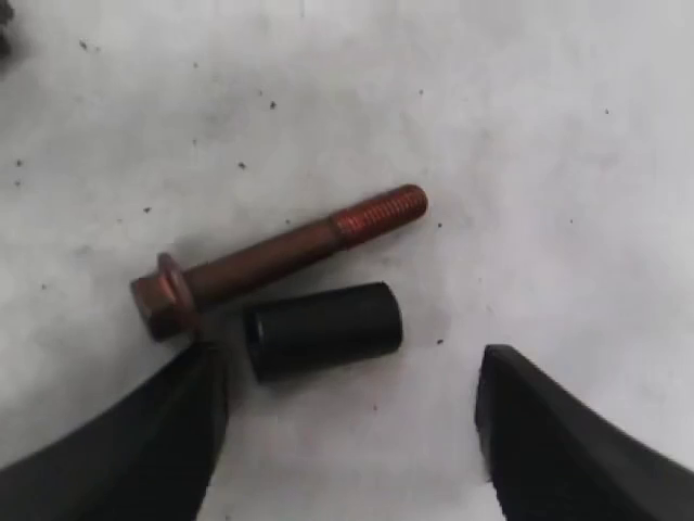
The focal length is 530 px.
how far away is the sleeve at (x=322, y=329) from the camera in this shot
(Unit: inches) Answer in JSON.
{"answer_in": 4.7}

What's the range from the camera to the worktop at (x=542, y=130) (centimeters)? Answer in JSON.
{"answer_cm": 16.6}

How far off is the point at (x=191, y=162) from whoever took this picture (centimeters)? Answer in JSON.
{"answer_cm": 12.9}

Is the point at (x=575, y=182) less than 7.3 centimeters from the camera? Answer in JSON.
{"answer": false}

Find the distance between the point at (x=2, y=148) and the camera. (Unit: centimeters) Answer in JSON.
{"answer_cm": 11.5}

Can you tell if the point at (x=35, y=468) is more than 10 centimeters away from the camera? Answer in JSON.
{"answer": false}

